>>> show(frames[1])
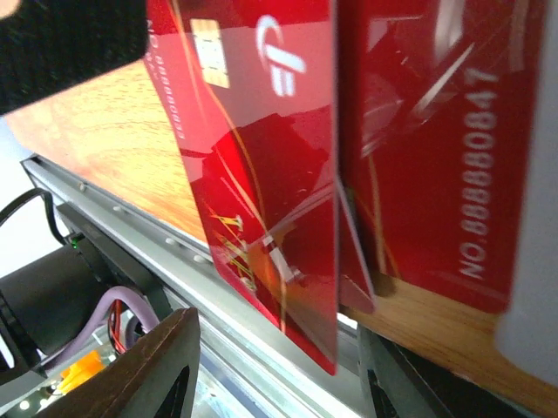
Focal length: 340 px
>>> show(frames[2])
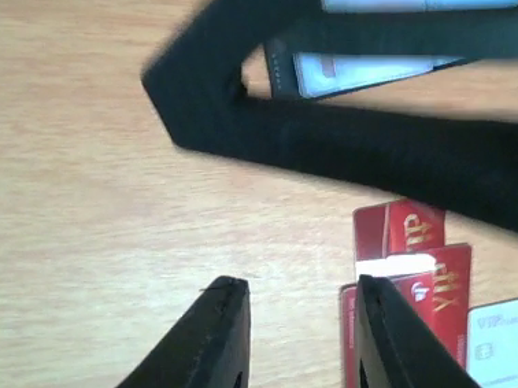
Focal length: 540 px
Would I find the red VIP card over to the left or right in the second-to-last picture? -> Right.
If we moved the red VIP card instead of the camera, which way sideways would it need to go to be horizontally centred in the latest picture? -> Left.
